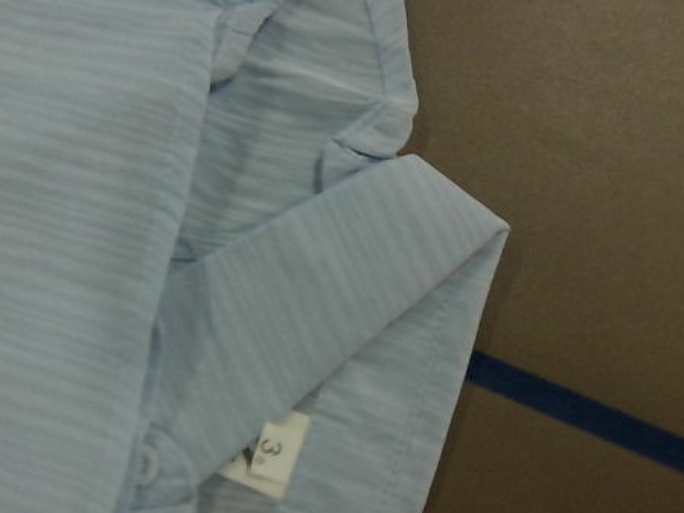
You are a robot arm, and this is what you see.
(1) Need depth of the surface at [232, 337] from the camera. (Unit: mm)
Solution: ~212 mm.
(2) What's the distance from my viewpoint to the surface at [431, 127] in mm?
Solution: ~223 mm.
(3) Report the depth value at the surface at [201, 221]. (Unit: mm)
Solution: ~217 mm.
(4) Please report the distance between the lens and the surface at [281, 323]. (Unit: mm)
Solution: ~212 mm.
(5) Straight-line distance, the surface at [410, 2] to the surface at [201, 221] in mm?
Solution: ~98 mm.
